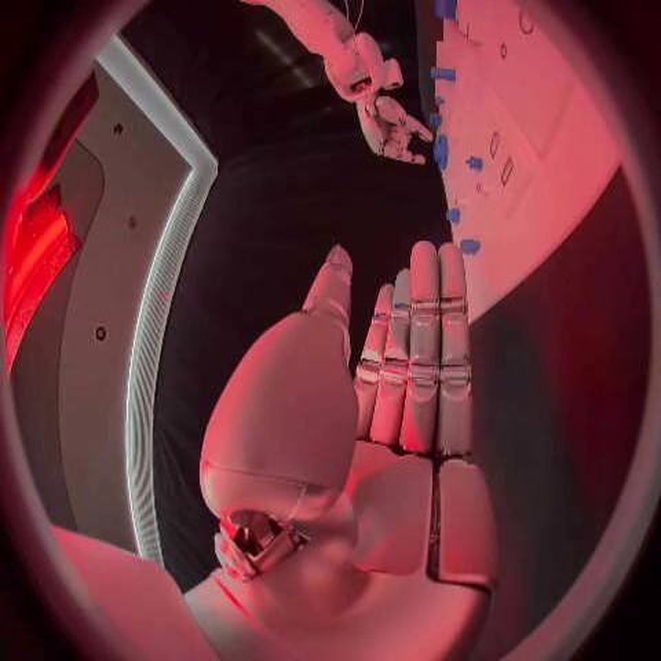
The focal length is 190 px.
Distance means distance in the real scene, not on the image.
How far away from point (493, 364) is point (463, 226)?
0.594 feet

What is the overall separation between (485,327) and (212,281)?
3.944 ft

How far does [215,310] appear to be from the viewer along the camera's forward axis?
90.2 centimetres

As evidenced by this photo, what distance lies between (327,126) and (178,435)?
180.8 cm

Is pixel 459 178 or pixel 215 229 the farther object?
pixel 215 229

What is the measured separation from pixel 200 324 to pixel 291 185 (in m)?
0.810

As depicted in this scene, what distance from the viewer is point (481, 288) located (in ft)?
0.659

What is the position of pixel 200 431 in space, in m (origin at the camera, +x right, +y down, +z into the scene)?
(-0.731, 0.438, 0.816)

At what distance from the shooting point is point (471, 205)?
0.203m

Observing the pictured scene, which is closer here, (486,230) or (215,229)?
(486,230)

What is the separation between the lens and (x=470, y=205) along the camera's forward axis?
207 mm

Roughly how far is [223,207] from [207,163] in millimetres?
604

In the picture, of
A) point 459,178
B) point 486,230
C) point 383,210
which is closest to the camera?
point 486,230

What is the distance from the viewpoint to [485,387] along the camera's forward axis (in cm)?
18.7

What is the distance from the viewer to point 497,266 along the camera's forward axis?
155 millimetres

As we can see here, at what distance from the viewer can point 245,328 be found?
810 millimetres

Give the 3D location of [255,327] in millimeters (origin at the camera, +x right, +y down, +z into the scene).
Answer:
(-350, -17, 794)

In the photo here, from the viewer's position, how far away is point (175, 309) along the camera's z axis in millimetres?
1054

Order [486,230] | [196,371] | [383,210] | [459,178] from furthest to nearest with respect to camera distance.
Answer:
1. [196,371]
2. [383,210]
3. [459,178]
4. [486,230]

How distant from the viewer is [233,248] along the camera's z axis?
93.7 cm

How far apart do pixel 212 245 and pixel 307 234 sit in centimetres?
71.7

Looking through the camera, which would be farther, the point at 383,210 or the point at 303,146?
the point at 303,146

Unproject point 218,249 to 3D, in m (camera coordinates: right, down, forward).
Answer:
(-0.712, -0.405, 0.985)
